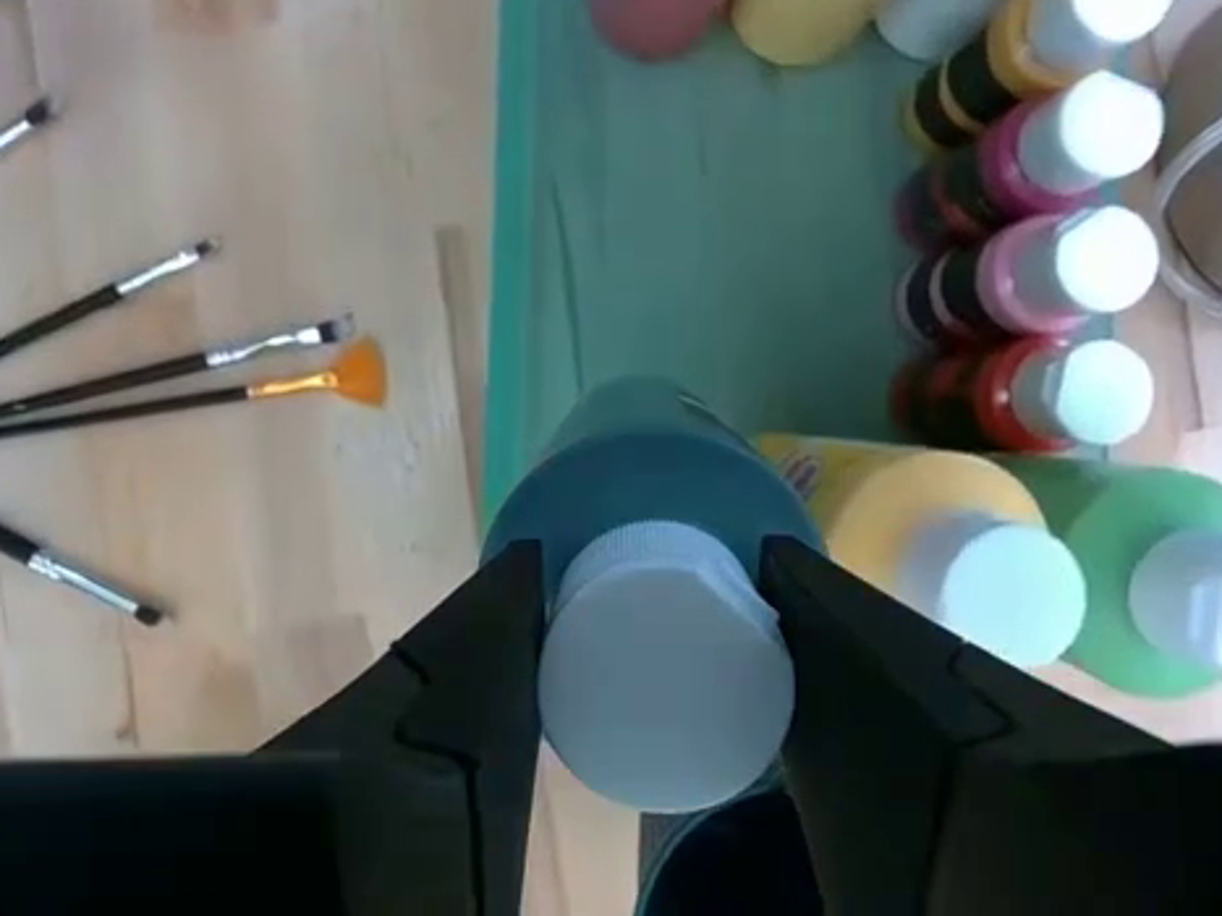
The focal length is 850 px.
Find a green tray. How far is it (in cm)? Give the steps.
Location: (710, 223)
Edge pixels: (496, 243), (906, 258)
Size in pixels = sqrt((906 - 496)^2 + (258 - 243)^2) = 410 px
True size: about 15.1 cm
Depth = focal length * true size / size in pixels = 850 * 15.1 / 410 = 31.3 cm
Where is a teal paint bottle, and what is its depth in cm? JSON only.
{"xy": [645, 509], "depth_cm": 11.0}
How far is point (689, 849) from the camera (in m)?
0.214
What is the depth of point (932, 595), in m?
0.153
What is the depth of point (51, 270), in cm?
30.0
